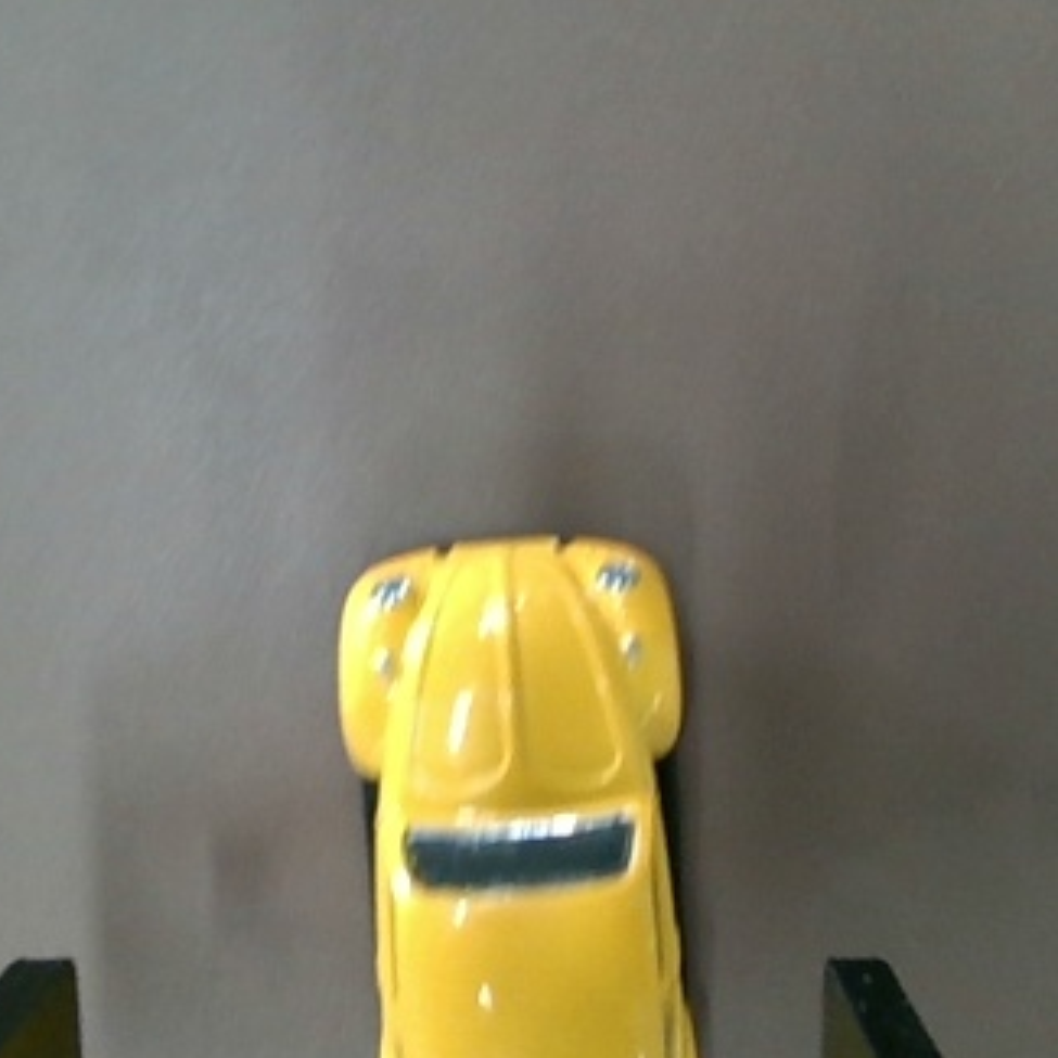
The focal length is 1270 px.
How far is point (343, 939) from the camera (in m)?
0.191
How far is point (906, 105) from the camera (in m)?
0.185
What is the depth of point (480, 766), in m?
0.163
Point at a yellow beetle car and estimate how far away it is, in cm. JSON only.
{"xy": [506, 668], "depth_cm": 16.6}
